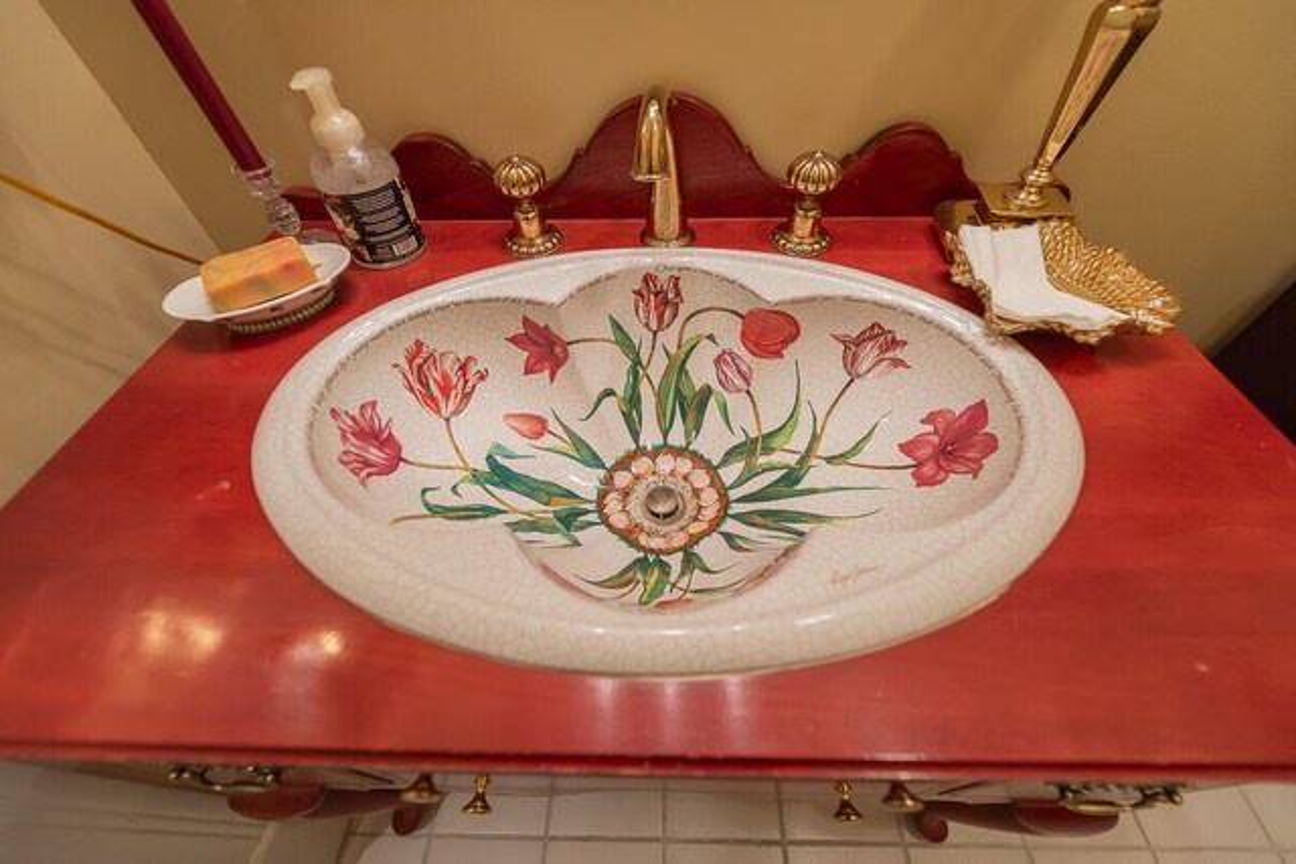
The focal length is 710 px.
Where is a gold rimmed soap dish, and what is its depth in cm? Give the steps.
Pixel: (1078, 282)
Edge pixels: (946, 255), (1179, 306)
Size in pixels = sqrt((1179 - 946)**2 + (306 - 255)**2) = 239 px
True size ~ 15.4 cm
Depth = focal length * true size / size in pixels = 710 * 15.4 / 239 = 45.7 cm
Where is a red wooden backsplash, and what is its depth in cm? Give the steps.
Pixel: (701, 173)
Edge pixels: (288, 191), (962, 173)
Size in pixels = sqrt((962 - 288)**2 + (191 - 173)**2) = 674 px
True size ~ 52.4 cm
Depth = focal length * true size / size in pixels = 710 * 52.4 / 674 = 55.2 cm
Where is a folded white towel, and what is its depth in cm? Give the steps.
Pixel: (1027, 280)
Edge pixels: (958, 229), (1100, 328)
Size in pixels = sqrt((1100 - 958)**2 + (328 - 229)**2) = 173 px
True size ~ 11.3 cm
Depth = focal length * true size / size in pixels = 710 * 11.3 / 173 = 46.4 cm
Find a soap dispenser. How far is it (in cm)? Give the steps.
Pixel: (359, 181)
Edge pixels: (304, 69), (399, 264)
Size in pixels = sqrt((399 - 304)**2 + (264 - 69)**2) = 217 px
True size ~ 15.4 cm
Depth = focal length * true size / size in pixels = 710 * 15.4 / 217 = 50.4 cm
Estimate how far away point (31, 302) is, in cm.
51.3
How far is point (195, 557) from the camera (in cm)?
38.2
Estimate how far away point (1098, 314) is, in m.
0.438
